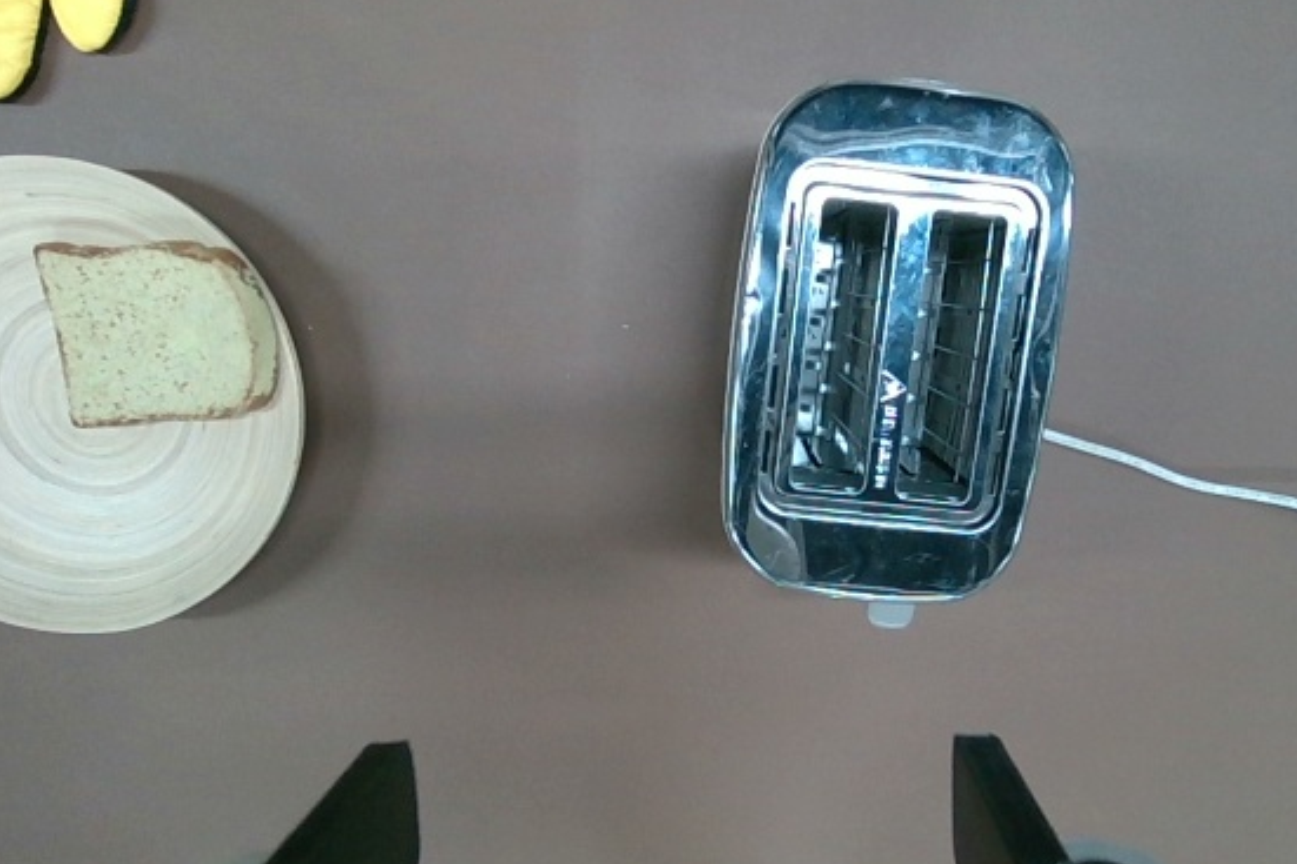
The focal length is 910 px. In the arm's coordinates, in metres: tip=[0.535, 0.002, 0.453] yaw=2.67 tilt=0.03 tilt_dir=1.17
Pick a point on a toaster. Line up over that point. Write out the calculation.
Toaster: pixel (905, 271)
Spot straight below the gripper: (715, 460)
Offset right in the picture ≈ 0.091 m
Offset up in the picture ≈ 0.090 m
Picture right, in the arm's axes = (cos(yaw), sin(yaw)) = (cos(2.67), sin(2.67)) = (-0.891, 0.454)
Picture up, in the arm's axes = (-sin(yaw), cos(yaw)) = (-0.454, -0.891)
Move = offset right × picture right + offset up × picture up = 0.091 × (-0.891, 0.454) + 0.090 × (-0.454, -0.891) = (-0.122, -0.039) m
New position = tip + move = (0.535, 0.002) + (-0.122, -0.039) = (0.413, -0.037) m
Distance to move = √((-0.122)² + (-0.039)²) = 0.128 m
Lined up before moving (within 0.02 m)? 0.128 ≥ 0.02, so no
